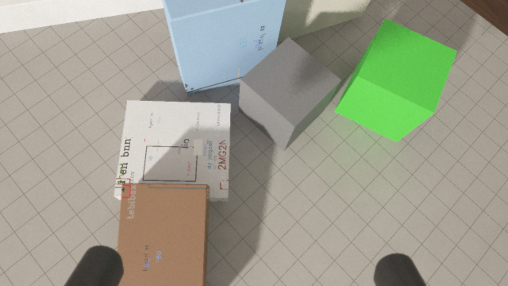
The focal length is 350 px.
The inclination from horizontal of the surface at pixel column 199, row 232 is 11 degrees.
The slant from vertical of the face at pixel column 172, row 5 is 90 degrees.
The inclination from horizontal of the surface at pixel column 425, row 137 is 0 degrees.
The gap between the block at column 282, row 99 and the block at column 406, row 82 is 0.8 cm.
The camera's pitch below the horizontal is 69 degrees.
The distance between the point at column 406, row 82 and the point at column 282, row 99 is 7.5 cm.
